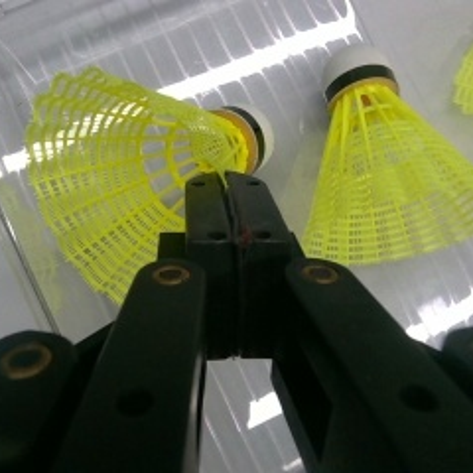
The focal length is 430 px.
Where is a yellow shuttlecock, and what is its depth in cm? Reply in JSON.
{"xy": [403, 217], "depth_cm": 16.8}
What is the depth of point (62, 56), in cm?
17.5
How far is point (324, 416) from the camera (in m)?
0.072
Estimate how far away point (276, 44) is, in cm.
18.2
